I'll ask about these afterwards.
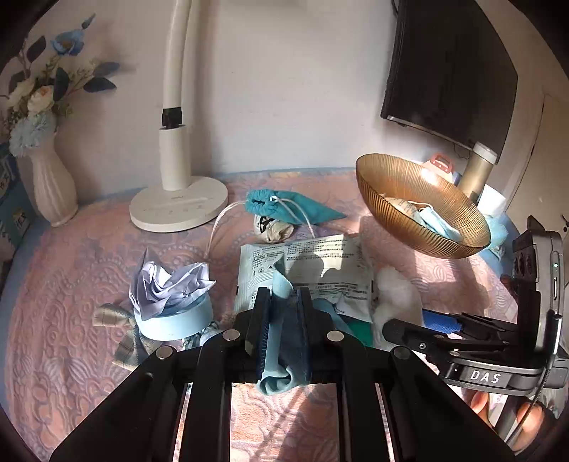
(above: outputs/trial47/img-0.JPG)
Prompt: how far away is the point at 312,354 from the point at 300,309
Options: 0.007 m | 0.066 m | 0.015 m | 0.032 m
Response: 0.032 m

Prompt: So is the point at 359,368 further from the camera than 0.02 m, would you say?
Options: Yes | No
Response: Yes

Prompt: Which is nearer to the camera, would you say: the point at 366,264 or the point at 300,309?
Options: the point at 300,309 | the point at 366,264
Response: the point at 300,309

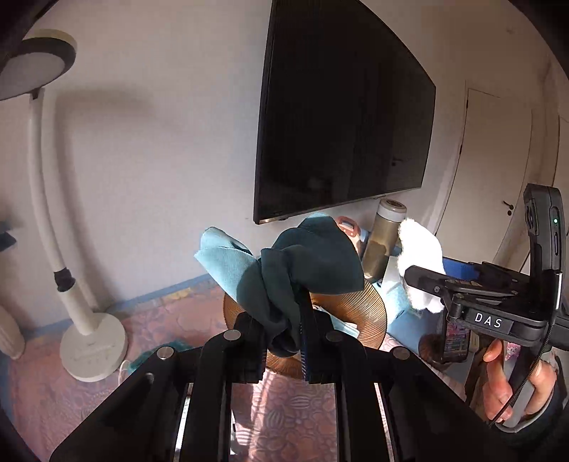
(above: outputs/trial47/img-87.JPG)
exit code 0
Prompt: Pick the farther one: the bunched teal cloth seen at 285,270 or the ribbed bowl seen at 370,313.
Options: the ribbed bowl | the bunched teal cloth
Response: the ribbed bowl

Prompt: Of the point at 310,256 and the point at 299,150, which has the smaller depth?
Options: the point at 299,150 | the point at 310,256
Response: the point at 310,256

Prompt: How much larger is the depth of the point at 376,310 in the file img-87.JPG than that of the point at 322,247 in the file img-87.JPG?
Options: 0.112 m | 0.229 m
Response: 0.229 m

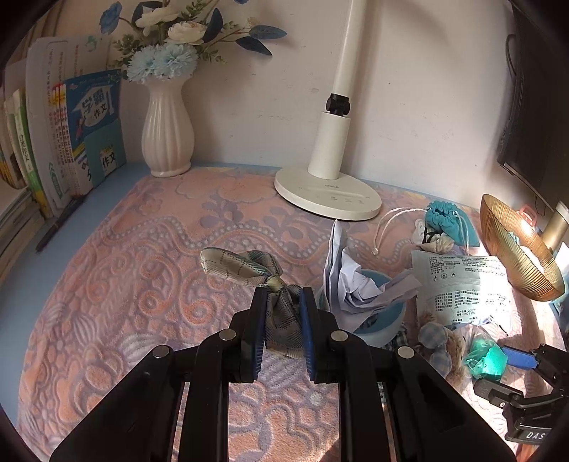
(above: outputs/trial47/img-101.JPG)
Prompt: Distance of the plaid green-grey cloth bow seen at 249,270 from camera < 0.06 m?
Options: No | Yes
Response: No

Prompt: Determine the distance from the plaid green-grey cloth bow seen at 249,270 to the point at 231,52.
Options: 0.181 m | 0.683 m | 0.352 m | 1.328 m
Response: 0.352 m

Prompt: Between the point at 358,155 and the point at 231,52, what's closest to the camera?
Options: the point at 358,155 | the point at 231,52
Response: the point at 231,52

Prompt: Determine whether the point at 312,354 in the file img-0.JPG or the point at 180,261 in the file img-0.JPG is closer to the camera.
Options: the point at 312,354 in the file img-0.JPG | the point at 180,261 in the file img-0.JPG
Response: the point at 312,354 in the file img-0.JPG

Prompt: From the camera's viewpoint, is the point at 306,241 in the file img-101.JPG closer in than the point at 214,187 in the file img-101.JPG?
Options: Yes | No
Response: Yes

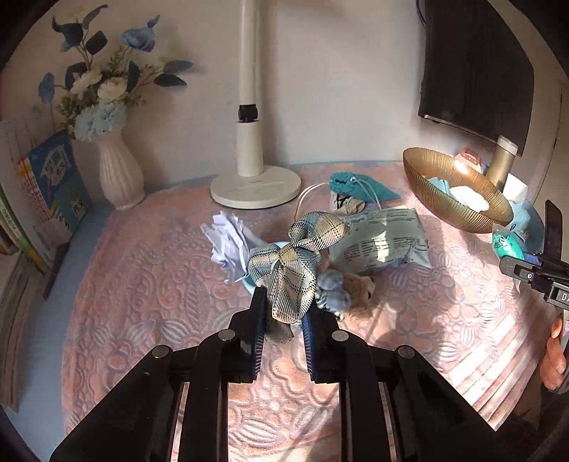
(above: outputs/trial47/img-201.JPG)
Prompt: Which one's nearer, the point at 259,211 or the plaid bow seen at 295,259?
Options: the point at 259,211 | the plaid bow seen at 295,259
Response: the plaid bow seen at 295,259

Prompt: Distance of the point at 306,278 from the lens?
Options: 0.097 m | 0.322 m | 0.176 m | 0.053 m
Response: 0.097 m

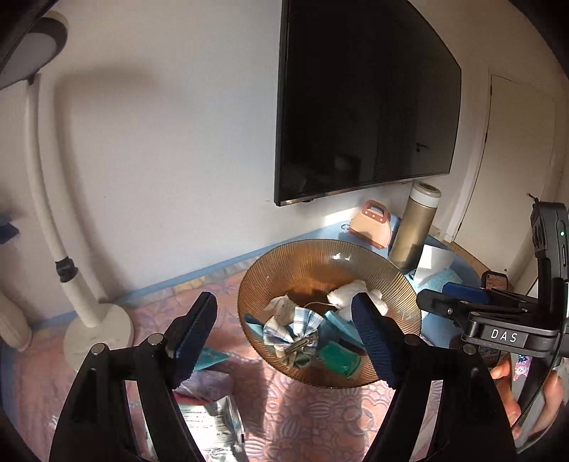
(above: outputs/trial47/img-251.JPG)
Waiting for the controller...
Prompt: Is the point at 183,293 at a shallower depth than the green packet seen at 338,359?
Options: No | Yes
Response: No

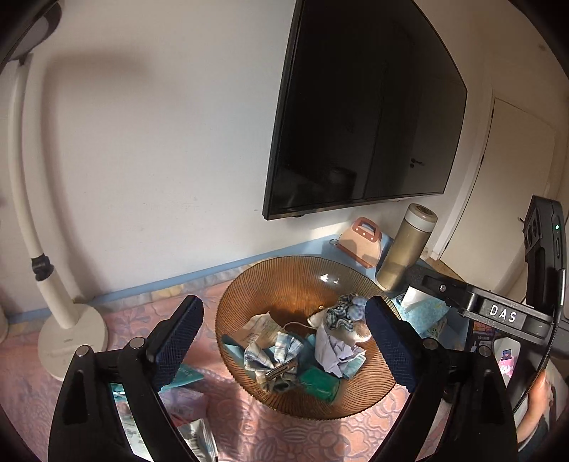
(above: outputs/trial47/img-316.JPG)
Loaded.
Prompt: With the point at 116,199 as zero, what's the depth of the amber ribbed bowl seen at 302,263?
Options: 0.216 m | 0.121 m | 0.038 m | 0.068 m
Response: 0.121 m

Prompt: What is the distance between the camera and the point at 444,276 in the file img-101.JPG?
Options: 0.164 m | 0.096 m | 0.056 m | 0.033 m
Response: 0.164 m

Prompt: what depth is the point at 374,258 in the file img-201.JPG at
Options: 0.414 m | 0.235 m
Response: 0.235 m

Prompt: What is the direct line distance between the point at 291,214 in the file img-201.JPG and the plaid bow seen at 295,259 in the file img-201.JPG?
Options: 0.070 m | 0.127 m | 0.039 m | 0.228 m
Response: 0.228 m

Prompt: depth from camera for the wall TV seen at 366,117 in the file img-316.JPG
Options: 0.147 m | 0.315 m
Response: 0.315 m

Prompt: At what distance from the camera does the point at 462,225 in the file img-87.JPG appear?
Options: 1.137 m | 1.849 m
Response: 1.849 m

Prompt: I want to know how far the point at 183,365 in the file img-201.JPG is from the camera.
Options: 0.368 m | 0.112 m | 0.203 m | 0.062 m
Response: 0.062 m

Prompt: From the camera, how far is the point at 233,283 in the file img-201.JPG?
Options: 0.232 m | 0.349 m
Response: 0.232 m

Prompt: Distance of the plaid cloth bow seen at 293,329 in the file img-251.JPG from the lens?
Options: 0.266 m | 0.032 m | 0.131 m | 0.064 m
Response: 0.266 m

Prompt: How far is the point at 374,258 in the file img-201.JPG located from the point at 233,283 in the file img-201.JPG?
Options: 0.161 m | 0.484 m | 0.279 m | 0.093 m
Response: 0.161 m

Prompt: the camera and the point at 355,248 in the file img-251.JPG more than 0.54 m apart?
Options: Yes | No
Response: No

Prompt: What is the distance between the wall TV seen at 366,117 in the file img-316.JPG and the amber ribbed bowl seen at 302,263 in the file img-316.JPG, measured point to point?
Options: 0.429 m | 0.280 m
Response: 0.280 m

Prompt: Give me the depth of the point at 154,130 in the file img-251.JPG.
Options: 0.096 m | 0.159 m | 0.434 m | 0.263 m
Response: 0.263 m

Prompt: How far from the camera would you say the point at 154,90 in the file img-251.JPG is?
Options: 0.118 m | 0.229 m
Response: 0.229 m

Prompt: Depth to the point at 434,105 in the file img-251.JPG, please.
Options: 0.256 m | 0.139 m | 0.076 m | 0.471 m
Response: 0.471 m

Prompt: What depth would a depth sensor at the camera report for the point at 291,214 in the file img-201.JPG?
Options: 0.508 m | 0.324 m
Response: 0.324 m

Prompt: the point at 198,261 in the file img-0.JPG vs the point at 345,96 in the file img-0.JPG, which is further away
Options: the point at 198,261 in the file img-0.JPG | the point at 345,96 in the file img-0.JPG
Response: the point at 345,96 in the file img-0.JPG

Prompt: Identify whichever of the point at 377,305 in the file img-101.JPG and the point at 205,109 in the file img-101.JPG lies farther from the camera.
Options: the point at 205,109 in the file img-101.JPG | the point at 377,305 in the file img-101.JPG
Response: the point at 205,109 in the file img-101.JPG

